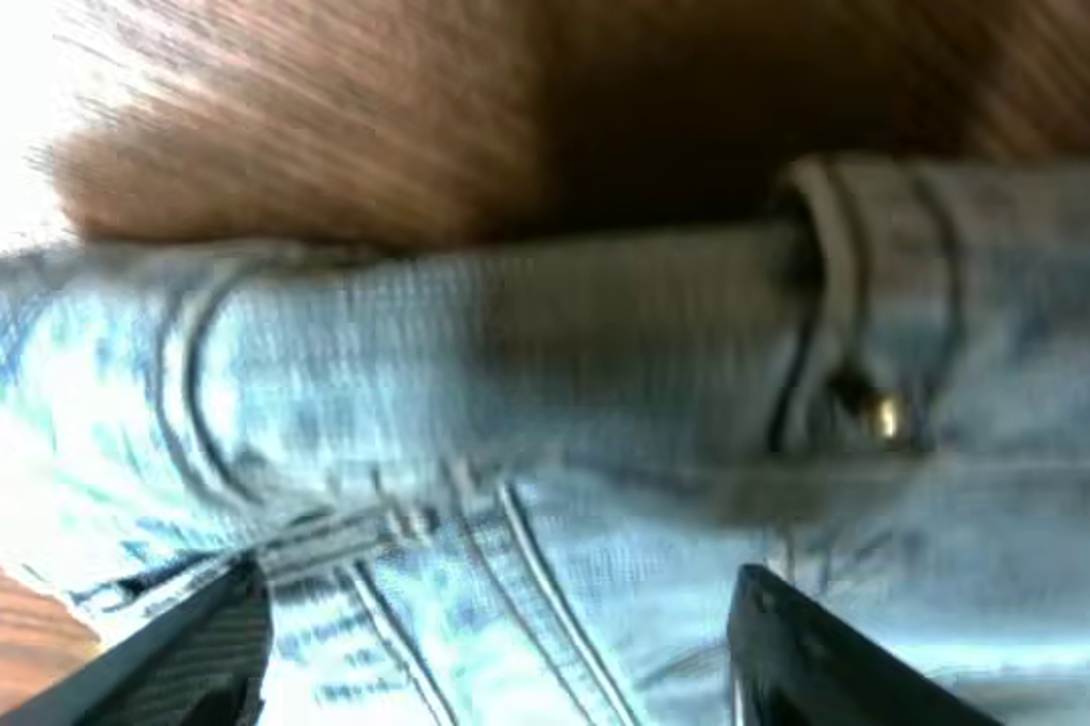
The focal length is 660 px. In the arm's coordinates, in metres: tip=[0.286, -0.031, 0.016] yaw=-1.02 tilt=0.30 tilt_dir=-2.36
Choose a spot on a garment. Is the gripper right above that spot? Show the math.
Garment: at (501, 436)
Where the gripper would land: (495, 523)
Error right in the image ≈ 0.001 m
Error up in the image ≈ 0.021 m
Image right, in the arm's axes = (cos(yaw), sin(yaw)) = (cos(-1.02), sin(-1.02)) = (0.523, -0.852)
Image up, in the arm's axes = (-sin(yaw), cos(yaw)) = (0.852, 0.523)
Move = error right × image right + error up × image up = 0.001 × (0.523, -0.852) + 0.021 × (0.852, 0.523) = (0.018, 0.010) m
Target = tip + move = (0.286, -0.031) + (0.018, 0.010) = (0.304, -0.021) m
Length of the move = √(0.018² + 0.010²) = 0.021 m
Lined up (within 0.02 m)? 0.021 ≥ 0.02, so no
